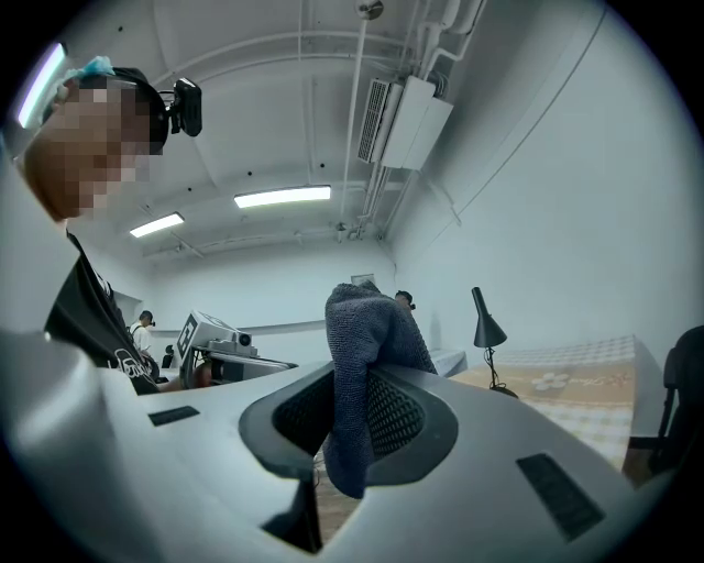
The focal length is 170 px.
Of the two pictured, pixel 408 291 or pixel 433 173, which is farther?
pixel 408 291

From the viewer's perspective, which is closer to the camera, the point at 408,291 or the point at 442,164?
the point at 442,164

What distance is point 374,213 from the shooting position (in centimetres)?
288.0

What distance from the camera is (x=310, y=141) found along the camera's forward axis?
5.674 feet

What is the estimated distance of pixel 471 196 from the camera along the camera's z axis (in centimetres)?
132.8

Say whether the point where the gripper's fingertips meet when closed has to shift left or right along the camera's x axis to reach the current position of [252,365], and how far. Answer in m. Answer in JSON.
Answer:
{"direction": "left", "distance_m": 0.093}

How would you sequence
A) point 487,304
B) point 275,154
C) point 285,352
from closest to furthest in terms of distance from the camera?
point 487,304 < point 275,154 < point 285,352

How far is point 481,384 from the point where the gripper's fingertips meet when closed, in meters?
1.064

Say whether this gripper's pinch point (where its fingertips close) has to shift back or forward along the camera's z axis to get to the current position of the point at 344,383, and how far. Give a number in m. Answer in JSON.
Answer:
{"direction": "back", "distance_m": 0.019}

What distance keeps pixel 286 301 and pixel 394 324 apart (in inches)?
122.33

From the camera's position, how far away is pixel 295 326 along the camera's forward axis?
2896mm

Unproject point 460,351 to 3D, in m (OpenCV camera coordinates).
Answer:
(1.309, 0.852, 1.676)

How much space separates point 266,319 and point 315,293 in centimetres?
102.2

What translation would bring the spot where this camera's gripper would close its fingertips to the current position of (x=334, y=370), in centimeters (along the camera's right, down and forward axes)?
(-0.2, 0.1, -1.5)

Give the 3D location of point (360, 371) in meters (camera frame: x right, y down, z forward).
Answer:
(0.006, 0.052, 0.088)

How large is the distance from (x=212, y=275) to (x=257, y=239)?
126.9cm

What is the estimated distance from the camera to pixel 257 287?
2.946 metres

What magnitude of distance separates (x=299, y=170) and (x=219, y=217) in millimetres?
1723

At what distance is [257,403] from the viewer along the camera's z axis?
5.6 cm

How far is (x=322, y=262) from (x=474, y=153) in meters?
2.859

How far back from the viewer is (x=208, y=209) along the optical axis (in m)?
2.228

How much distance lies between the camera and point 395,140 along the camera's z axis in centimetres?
137.6

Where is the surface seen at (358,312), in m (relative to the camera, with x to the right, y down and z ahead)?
(0.005, 0.020, 0.101)

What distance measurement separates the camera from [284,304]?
2929mm

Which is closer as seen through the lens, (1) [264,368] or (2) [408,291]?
(1) [264,368]

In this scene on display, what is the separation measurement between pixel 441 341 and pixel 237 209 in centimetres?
386.4

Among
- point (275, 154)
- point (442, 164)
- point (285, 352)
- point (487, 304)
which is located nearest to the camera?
point (487, 304)
